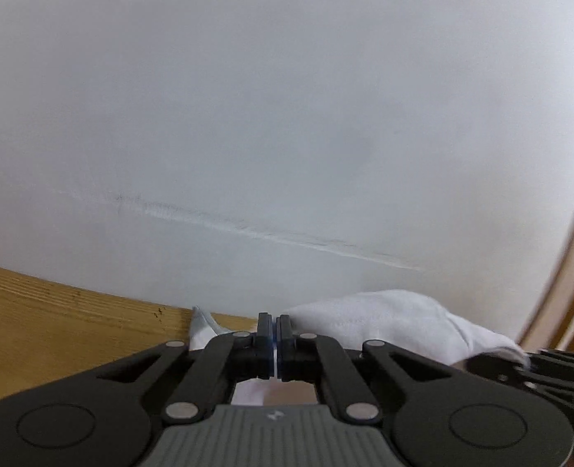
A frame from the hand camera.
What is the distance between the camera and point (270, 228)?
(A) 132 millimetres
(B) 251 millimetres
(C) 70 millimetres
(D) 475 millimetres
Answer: D
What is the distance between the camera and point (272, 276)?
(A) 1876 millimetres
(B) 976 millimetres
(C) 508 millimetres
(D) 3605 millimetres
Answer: C
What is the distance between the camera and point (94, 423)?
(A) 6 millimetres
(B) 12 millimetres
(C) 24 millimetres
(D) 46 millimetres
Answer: D
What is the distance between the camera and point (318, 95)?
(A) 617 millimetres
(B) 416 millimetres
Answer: B
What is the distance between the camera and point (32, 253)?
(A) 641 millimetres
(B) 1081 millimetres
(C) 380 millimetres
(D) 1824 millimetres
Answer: C
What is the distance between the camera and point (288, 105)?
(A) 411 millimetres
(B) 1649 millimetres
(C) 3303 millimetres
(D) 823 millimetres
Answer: A
